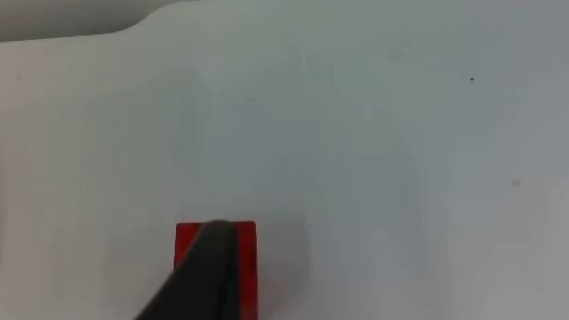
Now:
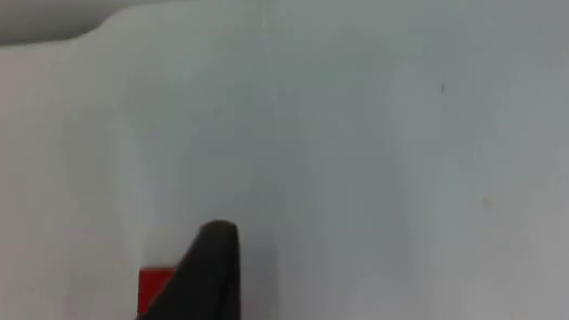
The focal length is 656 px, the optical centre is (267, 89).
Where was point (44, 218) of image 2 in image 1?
[87, 184]
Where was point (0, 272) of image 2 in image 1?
[45, 230]
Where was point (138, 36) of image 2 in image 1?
[179, 28]
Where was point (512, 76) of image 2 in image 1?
[532, 71]
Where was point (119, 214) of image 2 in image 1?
[156, 183]
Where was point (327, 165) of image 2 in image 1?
[352, 146]
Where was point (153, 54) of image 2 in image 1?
[192, 45]
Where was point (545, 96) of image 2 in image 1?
[564, 90]
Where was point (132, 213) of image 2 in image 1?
[168, 182]
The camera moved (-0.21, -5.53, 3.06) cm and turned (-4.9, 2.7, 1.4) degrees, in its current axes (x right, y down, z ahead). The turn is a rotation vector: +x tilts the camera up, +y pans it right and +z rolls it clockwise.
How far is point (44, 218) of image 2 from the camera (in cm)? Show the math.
Same point in image 1: (87, 184)
Lens distortion: small
Corrected for the turn = (87, 184) rotated by (4.9, -2.7, -1.4) degrees = (57, 133)
Shift in y = 133 - 218 = -85 px
Pixels from centre = 133 - 89 = 44 px
Depth = (focal length * move down - pixels from centre * move ahead) / shift = (656 * (-5.53) - 44 * 3.06) / (-85) = (-3627.68 - 134.64) / (-85) = -3762.32 / (-85) = 44.3 cm
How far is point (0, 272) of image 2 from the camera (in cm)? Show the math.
Same point in image 1: (45, 230)
Lens distortion: small
Corrected for the turn = (45, 230) rotated by (4.9, -2.7, -1.4) degrees = (16, 180)
Shift in y = 180 - 272 = -92 px
Pixels from centre = 180 - 89 = 91 px
Depth = (focal length * move down - pixels from centre * move ahead) / shift = (656 * (-5.53) - 91 * 3.06) / (-92) = (-3627.68 - 278.46) / (-92) = -3906.14 / (-92) = 42.5 cm
